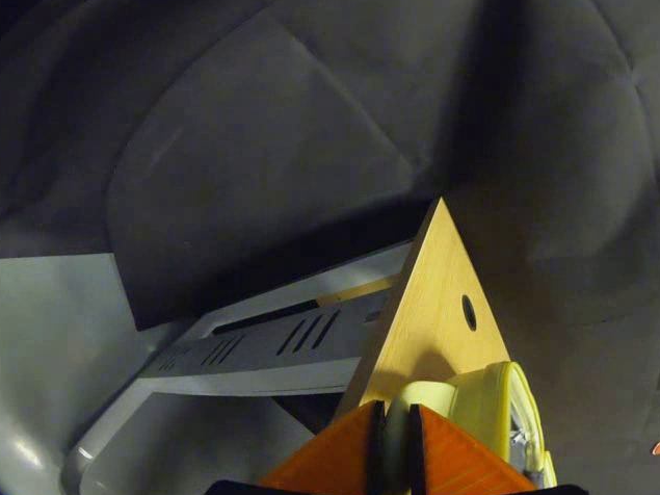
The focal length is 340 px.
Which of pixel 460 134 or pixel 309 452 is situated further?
pixel 460 134

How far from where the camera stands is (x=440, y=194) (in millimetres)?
516

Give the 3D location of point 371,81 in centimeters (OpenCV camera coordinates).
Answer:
(4.3, -24.8, 38.6)

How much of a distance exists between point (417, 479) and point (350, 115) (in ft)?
1.49

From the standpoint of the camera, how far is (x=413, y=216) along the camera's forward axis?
56.6cm

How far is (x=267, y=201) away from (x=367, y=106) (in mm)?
227

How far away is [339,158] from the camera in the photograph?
477 millimetres

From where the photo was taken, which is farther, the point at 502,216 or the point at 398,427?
the point at 502,216

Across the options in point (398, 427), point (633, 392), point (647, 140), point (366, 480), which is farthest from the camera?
point (633, 392)

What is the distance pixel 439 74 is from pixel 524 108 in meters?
0.13

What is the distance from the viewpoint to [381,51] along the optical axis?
0.35 metres

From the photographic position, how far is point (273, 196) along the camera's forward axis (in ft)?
1.71

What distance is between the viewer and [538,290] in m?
0.48

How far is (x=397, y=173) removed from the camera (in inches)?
19.53

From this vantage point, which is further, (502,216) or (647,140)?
(502,216)

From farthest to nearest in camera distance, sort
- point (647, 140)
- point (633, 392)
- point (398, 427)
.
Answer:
point (633, 392)
point (647, 140)
point (398, 427)

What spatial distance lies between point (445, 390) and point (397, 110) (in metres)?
0.40

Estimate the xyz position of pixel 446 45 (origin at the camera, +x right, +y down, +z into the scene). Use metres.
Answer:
(0.128, -0.297, 0.332)

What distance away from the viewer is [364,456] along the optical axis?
0.09m

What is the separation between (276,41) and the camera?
0.34 m

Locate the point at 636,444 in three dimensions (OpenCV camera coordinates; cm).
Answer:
(85.2, 64.9, 47.5)

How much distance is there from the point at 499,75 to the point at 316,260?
1.579ft

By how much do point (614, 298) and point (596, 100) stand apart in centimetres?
36.4
